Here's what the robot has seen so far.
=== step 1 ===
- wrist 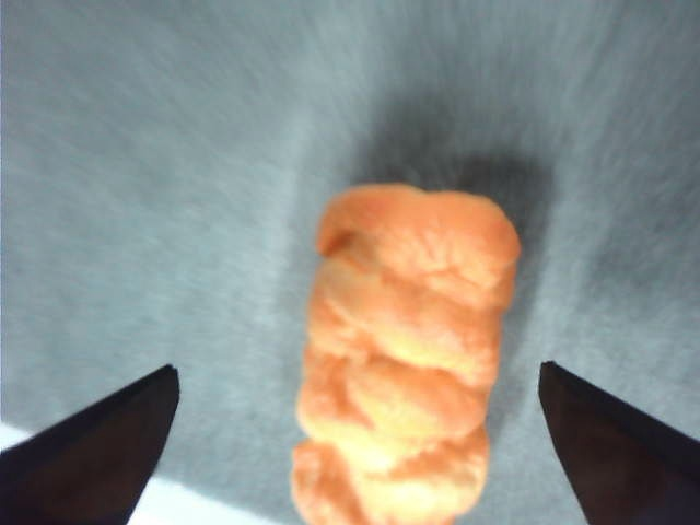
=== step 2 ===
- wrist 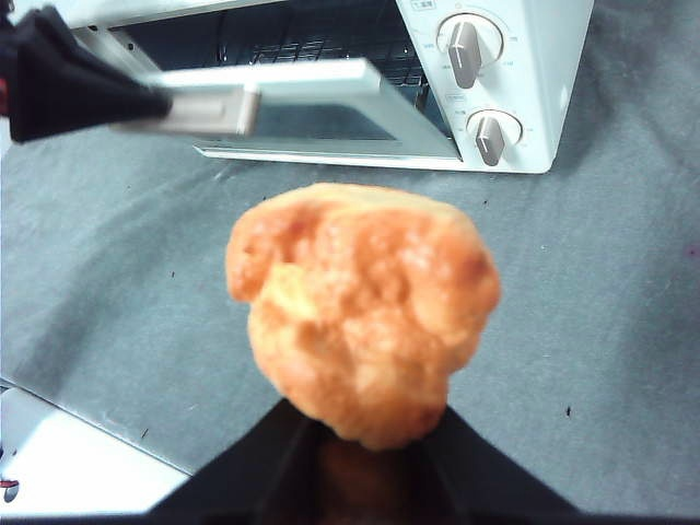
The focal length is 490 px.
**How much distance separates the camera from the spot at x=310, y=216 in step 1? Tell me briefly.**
Depth: 6.8in.

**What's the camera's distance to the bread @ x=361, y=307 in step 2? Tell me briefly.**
Approximately 3.2in.

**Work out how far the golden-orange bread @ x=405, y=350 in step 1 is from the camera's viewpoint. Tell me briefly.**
Depth: 4.9in.

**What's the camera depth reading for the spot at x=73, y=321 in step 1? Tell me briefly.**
Roughly 8.1in.

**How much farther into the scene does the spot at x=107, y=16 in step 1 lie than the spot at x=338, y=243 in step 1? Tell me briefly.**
1.8in more distance.

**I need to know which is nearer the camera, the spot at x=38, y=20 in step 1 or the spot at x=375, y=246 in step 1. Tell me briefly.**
Pretty sure it's the spot at x=375, y=246 in step 1.

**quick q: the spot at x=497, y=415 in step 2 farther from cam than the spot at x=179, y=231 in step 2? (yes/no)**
no

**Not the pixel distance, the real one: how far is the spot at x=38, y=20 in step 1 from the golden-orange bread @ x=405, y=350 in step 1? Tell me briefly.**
I get 7.3in.

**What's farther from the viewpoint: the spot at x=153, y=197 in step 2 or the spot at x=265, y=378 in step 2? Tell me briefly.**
The spot at x=153, y=197 in step 2 lies farther out.

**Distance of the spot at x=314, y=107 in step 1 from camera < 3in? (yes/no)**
no

